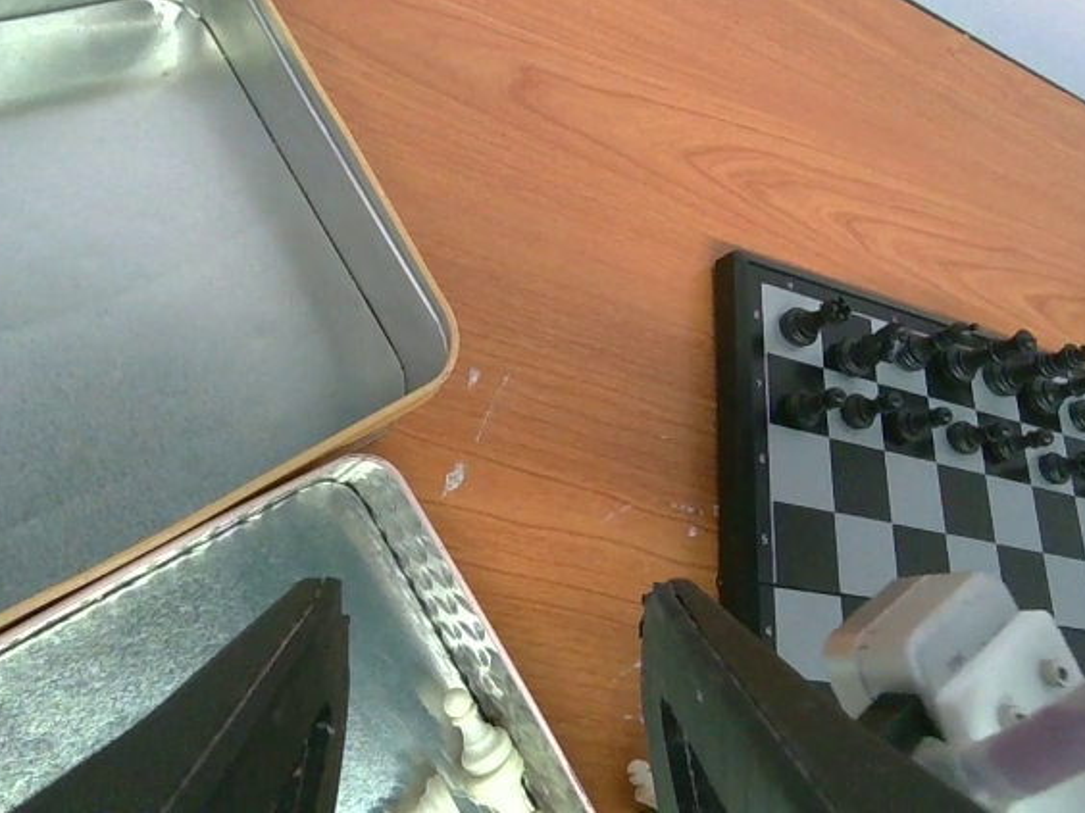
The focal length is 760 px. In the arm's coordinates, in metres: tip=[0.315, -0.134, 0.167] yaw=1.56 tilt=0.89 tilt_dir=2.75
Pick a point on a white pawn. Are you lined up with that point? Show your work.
White pawn: at (489, 760)
Where the gripper would land, going straight down: (289, 639)
Gap right in the image: about 0.057 m
Gap up in the image: about -0.033 m
Image right, in the arm's axes = (cos(yaw), sin(yaw)) = (cos(1.56), sin(1.56)) = (0.011, 1.000)
Image up, in the arm's axes = (-sin(yaw), cos(yaw)) = (-1.000, 0.011)
Move = gap right * image right + gap up * image up = 0.057 * (0.011, 1.000) + (-0.033) * (-1.000, 0.011) = (0.034, 0.057) m
Goal = tip + move = (0.315, -0.134) + (0.034, 0.057) = (0.349, -0.077) m
Length of the move = sqrt(0.034^2 + 0.057^2) = 0.066 m
Lined up (within 0.02 m)? 0.066 >= 0.02, so no
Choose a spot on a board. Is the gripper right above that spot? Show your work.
Board: at (835, 510)
Where the gripper would land, going straight down: (289, 639)
Gap right in the image: about 0.211 m
Gap up in the image: about 0.049 m
Image right, in the arm's axes = (cos(yaw), sin(yaw)) = (cos(1.56), sin(1.56)) = (0.011, 1.000)
Image up, in the arm's axes = (-sin(yaw), cos(yaw)) = (-1.000, 0.011)
Move = gap right * image right + gap up * image up = 0.211 * (0.011, 1.000) + 0.049 * (-1.000, 0.011) = (-0.047, 0.212) m
Goal = tip + move = (0.315, -0.134) + (-0.047, 0.212) = (0.268, 0.078) m
Length of the move = sqrt((-0.047)^2 + 0.212^2) = 0.217 m
Lined up (within 0.02 m)? 0.217 >= 0.02, so no
